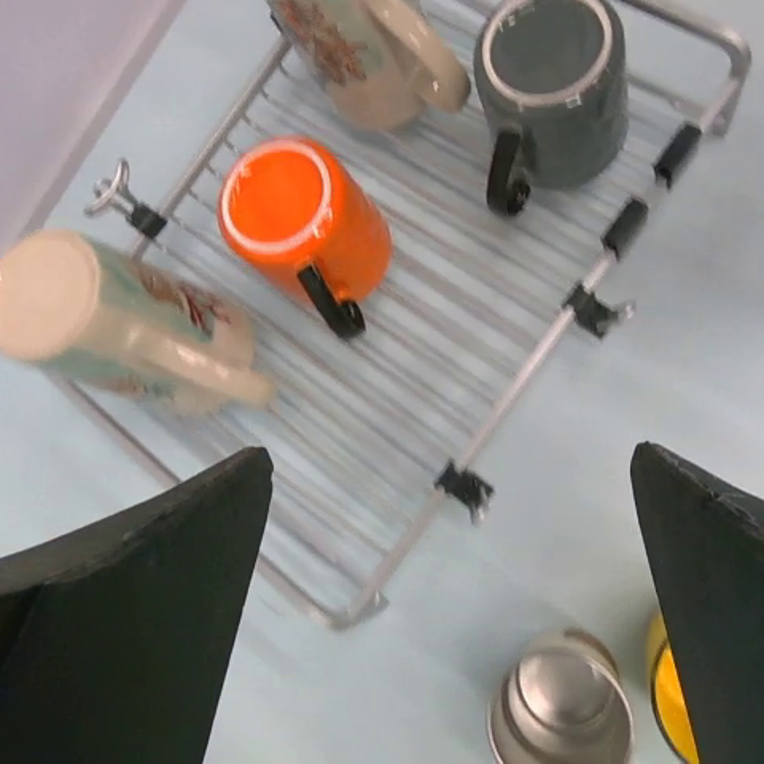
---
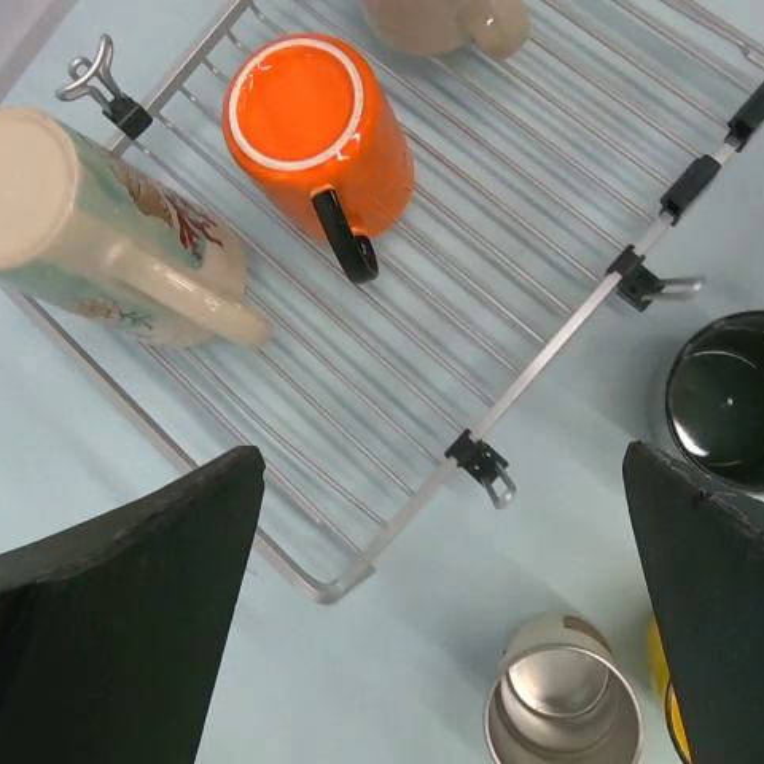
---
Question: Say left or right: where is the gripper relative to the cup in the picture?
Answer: right

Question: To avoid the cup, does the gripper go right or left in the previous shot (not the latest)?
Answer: right

